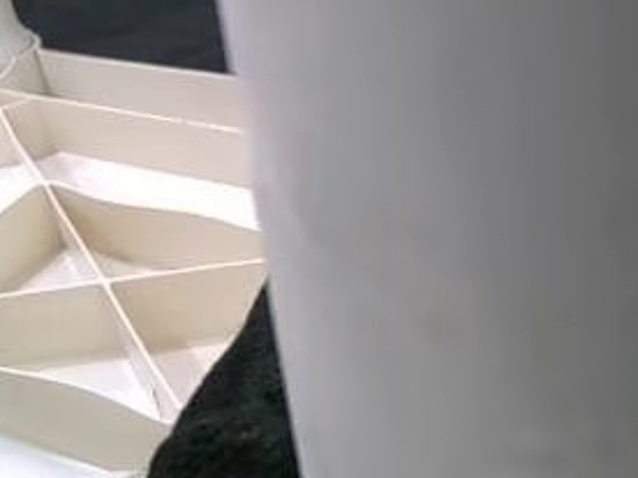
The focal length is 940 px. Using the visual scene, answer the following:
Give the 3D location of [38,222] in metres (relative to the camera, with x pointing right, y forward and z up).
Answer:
(-0.122, 0.442, 0.009)

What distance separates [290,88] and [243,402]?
1.21 inches

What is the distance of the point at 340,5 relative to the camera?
5.5 centimetres

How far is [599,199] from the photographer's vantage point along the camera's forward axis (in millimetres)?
52

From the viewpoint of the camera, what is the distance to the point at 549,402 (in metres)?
0.059

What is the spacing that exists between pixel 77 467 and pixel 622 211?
0.265 meters

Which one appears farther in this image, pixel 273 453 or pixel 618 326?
pixel 273 453

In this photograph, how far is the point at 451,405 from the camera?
6.3cm

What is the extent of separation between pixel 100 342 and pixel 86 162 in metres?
0.159

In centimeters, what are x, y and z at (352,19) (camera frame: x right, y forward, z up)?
(0.2, 5.4, 1.3)

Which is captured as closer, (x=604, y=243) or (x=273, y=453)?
(x=604, y=243)

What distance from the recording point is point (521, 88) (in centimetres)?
5.1

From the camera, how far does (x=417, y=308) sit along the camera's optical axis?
0.199 feet

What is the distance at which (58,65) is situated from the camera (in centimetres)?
56.6

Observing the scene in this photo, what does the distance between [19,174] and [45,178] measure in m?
0.031

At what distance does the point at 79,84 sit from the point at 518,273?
53.2 cm

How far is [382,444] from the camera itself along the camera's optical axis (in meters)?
0.068

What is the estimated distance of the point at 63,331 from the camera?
1.224 ft

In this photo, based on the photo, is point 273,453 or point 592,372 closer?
point 592,372

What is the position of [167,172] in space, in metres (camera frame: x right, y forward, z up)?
(-0.074, 0.489, 0.035)
